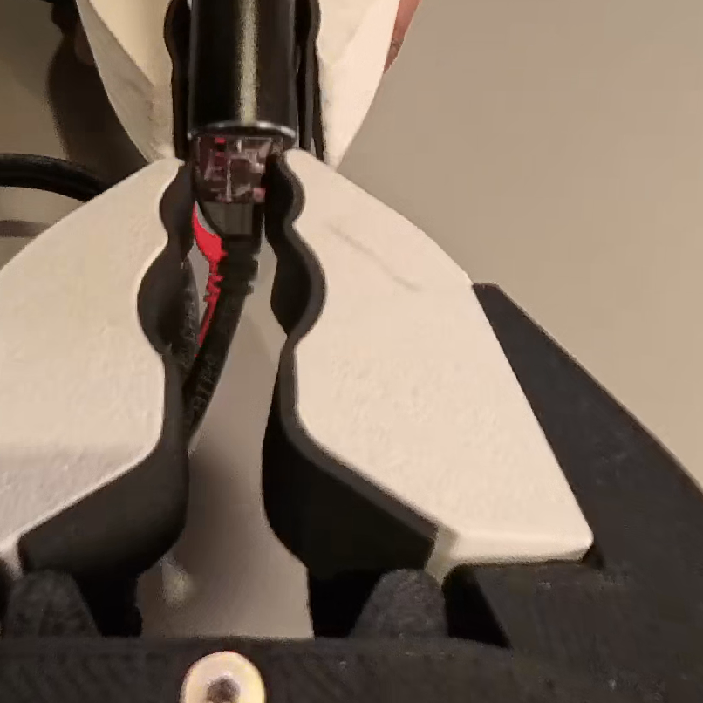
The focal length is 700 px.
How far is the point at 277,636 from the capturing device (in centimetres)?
17.5

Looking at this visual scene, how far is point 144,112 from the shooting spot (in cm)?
13.7

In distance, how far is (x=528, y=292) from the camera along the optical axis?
0.776 ft

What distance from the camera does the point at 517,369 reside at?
8.8 cm

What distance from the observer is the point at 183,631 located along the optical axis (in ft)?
0.557

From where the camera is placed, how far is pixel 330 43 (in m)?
0.139
